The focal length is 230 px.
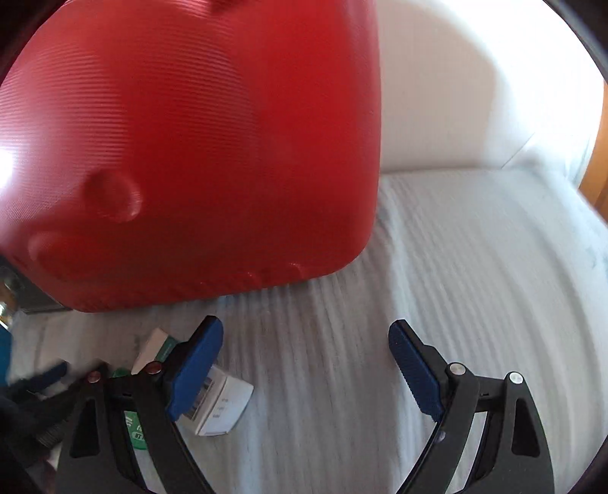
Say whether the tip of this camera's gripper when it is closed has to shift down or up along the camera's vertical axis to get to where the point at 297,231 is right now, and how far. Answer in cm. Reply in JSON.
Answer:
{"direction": "up", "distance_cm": 4.7}

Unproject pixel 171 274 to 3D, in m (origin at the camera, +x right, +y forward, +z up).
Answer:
(-0.061, 0.096, -0.008)

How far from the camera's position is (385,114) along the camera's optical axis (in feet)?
0.597

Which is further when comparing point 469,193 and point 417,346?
point 469,193

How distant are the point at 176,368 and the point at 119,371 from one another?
4.87 inches

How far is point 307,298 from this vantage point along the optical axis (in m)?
0.147

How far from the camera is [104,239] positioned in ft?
0.210

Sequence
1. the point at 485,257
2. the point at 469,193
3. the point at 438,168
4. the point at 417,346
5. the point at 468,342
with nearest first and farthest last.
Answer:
the point at 417,346, the point at 468,342, the point at 485,257, the point at 469,193, the point at 438,168

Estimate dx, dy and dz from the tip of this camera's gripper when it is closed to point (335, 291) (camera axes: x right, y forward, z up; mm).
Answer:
(19, 17, 14)

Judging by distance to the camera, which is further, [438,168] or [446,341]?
[438,168]

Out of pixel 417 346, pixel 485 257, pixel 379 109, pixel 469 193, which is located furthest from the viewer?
pixel 469 193

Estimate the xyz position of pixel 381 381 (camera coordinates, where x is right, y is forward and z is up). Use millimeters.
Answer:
(42, 109, -68)

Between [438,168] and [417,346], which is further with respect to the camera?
[438,168]

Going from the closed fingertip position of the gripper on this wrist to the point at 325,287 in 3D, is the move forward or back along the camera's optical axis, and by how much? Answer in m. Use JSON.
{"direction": "forward", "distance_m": 0.021}

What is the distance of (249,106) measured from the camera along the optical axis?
0.047m

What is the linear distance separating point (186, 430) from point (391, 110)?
0.302m

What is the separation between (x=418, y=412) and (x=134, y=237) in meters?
0.155

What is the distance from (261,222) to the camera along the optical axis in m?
0.081

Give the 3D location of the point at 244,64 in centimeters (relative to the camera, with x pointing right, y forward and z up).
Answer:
(-1.3, 3.8, 4.4)

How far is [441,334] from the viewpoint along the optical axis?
0.117m

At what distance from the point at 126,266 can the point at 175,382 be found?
2.12 inches

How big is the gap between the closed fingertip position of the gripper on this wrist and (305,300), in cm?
1.9

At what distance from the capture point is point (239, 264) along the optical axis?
10.2 cm

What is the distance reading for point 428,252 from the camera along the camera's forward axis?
0.501 feet

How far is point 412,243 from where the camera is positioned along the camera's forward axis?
0.159 meters

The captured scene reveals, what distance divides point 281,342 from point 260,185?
0.316 ft

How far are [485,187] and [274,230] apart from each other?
0.240m
